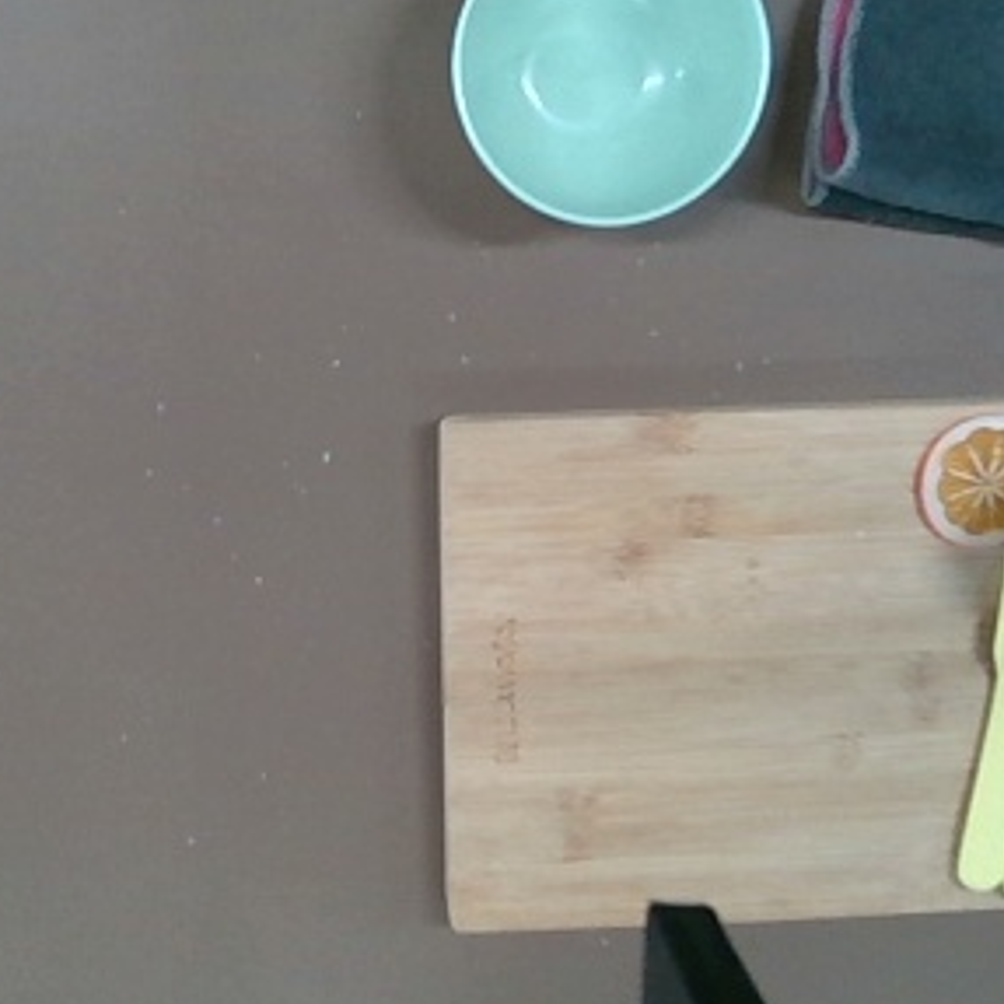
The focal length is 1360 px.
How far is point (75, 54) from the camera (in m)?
0.554
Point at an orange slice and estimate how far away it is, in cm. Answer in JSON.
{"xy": [981, 481], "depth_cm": 57.4}
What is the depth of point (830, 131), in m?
0.535
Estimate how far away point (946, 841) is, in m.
0.611
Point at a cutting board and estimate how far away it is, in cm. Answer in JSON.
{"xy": [715, 666], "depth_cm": 59.2}
